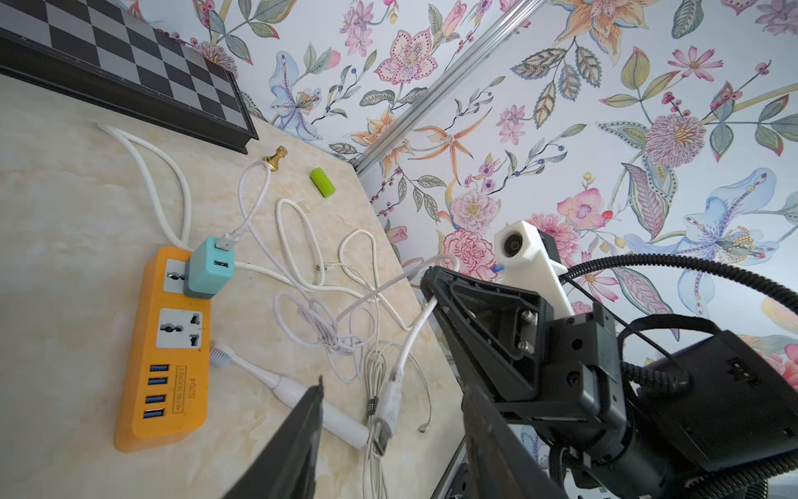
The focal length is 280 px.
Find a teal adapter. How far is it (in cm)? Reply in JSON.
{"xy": [212, 262], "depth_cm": 25.6}
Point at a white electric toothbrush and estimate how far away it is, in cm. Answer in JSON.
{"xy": [289, 390], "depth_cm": 31.6}
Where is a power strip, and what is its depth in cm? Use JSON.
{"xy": [164, 396], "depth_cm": 21.8}
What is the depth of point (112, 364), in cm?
22.5
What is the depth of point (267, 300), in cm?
37.0
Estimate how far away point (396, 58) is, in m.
0.672
